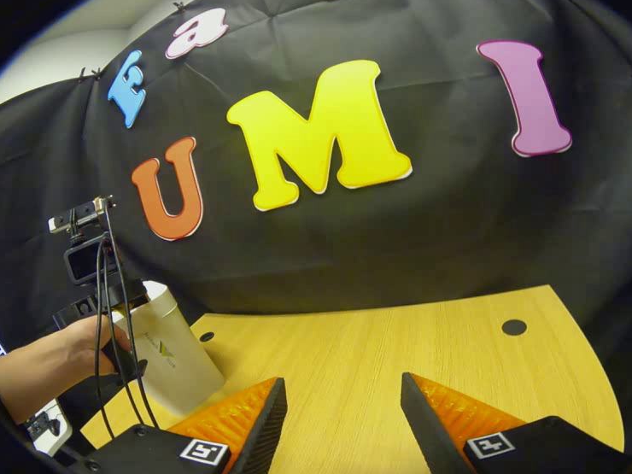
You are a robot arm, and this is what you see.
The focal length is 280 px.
Taking depth into account, what's the distance between the spot at pixel <320, 253> and the spot at pixel <414, 170>? Use a full sentence.
The 3D distance between the spot at pixel <320, 253> and the spot at pixel <414, 170> comes to 30.0cm.
Taking depth into account, what's the distance between the spot at pixel <533, 123> and the spot at pixel <525, 405>? Use a full sentence.
The 3D distance between the spot at pixel <533, 123> and the spot at pixel <525, 405> comes to 59.0cm.
Taking depth into account, what's the distance between the spot at pixel <199, 416> and the spot at pixel <142, 320>? Use a full sentence.
The 3D distance between the spot at pixel <199, 416> and the spot at pixel <142, 320> comes to 44.2cm.
is the spot at pixel <533, 123> nearer to camera compared to the spot at pixel <199, 416>
Write 1 for yes and 0 for no.
0
Is the spot at pixel <320, 253> further away from the camera than the spot at pixel <525, 405>? Write 1 for yes and 0 for no.
1
depth from camera for the spot at pixel <142, 320>
Use a full sentence.
The estimated depth of the spot at pixel <142, 320> from the camera is 42.3cm.
